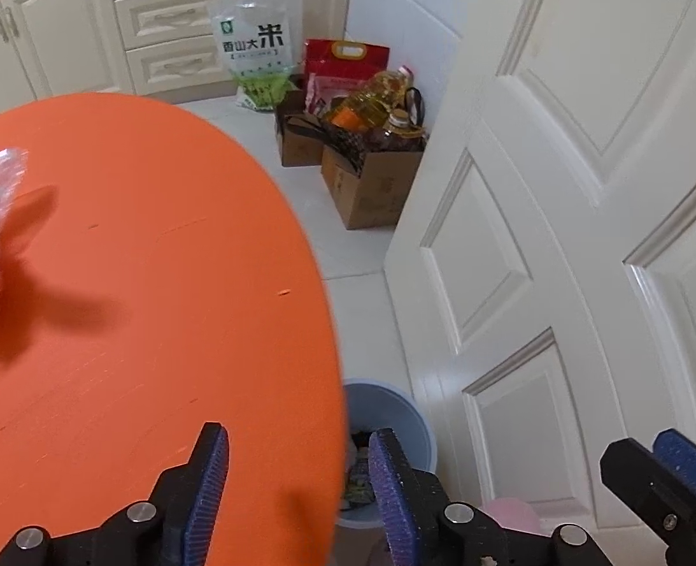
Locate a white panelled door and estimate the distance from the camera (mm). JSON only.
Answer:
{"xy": [613, 178], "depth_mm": 328}

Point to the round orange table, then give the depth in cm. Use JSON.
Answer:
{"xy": [104, 369], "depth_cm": 17.0}

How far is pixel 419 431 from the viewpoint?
646mm

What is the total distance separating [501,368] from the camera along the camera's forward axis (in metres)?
0.57

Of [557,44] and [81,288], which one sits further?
[557,44]

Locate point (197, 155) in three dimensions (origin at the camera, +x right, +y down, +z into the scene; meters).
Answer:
(-0.103, -0.093, 0.260)

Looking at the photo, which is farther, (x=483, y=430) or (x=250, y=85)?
(x=250, y=85)

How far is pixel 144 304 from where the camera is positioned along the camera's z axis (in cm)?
19.3

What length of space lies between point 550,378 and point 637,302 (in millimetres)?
182

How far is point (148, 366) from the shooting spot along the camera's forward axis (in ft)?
0.57

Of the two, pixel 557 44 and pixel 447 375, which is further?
pixel 447 375

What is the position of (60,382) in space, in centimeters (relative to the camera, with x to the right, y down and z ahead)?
(-14.5, 4.7, 16.1)

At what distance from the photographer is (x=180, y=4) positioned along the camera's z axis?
3.458ft

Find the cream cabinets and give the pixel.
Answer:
[53,31]

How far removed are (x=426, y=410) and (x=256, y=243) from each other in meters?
0.73

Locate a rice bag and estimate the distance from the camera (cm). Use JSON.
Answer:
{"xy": [260, 50], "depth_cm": 121.5}

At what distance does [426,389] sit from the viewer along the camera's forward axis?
0.85 meters

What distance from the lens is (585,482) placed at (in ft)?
1.21

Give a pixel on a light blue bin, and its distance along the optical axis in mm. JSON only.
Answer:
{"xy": [406, 407], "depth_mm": 669}

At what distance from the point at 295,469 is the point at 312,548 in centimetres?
3.6

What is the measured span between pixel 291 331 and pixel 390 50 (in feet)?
3.67

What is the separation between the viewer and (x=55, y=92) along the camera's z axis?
1.13m
